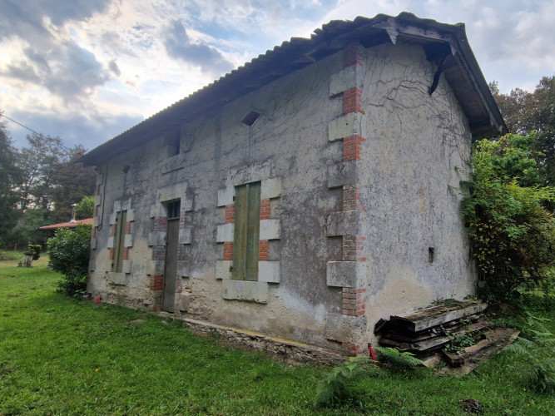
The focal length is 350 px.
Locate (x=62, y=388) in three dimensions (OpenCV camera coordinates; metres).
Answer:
(-2.53, 2.17, 4.71)

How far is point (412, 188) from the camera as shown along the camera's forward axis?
5705 mm

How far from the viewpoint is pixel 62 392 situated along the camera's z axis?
15.0 ft

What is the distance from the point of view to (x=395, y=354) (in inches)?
163

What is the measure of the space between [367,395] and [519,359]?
2.65 meters

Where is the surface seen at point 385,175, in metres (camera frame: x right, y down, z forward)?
(1.68, -0.51, 5.24)

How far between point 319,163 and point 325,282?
1.78m

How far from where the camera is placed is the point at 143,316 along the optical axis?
346 inches

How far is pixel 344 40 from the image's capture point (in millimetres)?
5096

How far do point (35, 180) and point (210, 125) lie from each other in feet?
139

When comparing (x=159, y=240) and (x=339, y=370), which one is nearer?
(x=339, y=370)

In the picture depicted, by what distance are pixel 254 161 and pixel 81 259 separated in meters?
9.18

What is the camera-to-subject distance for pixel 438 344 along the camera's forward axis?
182 inches

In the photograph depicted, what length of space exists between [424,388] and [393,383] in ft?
1.16

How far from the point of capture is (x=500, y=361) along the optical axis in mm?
4557

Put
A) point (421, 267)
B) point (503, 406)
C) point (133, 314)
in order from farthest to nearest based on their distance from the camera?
point (133, 314) > point (421, 267) > point (503, 406)

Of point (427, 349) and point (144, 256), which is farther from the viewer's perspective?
point (144, 256)

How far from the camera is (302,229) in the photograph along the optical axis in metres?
5.43

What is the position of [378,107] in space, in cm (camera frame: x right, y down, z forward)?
(159, -157, 535)

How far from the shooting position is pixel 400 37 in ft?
18.0

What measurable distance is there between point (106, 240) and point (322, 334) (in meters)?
8.85

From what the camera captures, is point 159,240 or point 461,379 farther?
point 159,240

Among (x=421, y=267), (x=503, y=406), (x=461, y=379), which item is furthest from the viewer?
(x=421, y=267)
